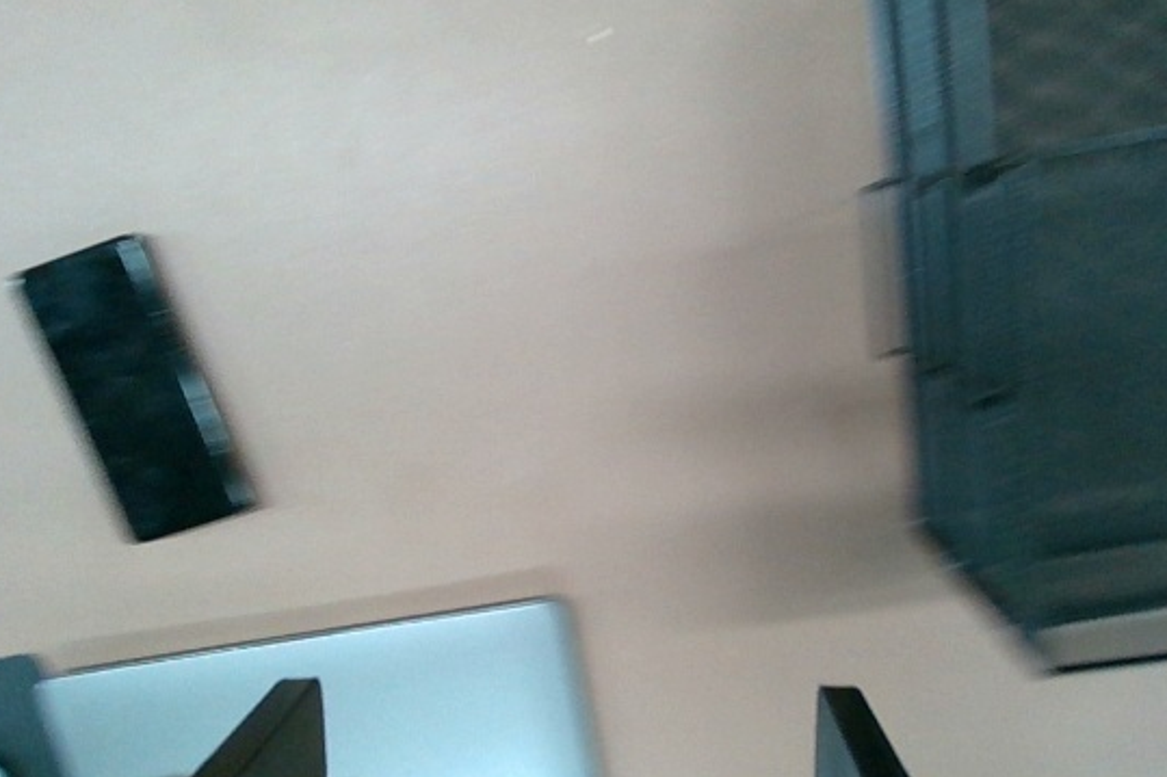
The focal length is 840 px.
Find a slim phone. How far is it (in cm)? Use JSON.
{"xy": [133, 388], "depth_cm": 45.0}
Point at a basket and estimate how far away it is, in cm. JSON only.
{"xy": [1118, 269], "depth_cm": 44.2}
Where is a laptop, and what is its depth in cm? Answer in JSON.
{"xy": [349, 769], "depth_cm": 49.2}
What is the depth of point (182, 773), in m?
0.493
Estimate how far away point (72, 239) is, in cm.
43.7
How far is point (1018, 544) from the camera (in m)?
0.343
